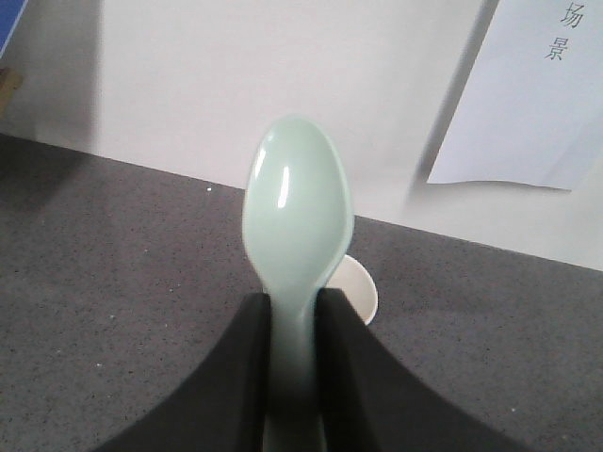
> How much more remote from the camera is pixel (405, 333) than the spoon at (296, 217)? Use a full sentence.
From the camera, pixel (405, 333) is more distant than the spoon at (296, 217) by 35.8 cm.
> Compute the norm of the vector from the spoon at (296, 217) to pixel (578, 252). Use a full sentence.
The segment joining the spoon at (296, 217) and pixel (578, 252) has a length of 66.9 cm.
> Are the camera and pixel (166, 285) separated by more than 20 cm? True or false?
True.
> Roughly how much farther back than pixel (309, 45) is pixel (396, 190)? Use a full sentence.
The front-to-back separation from pixel (309, 45) back to pixel (396, 190) is 9.7 cm.
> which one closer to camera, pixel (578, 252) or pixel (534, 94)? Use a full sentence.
Looking at pixel (578, 252) and pixel (534, 94), what sits nearer the lens is pixel (534, 94).
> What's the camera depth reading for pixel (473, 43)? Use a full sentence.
From the viewpoint of this photo, pixel (473, 43) is 52.1 cm away.
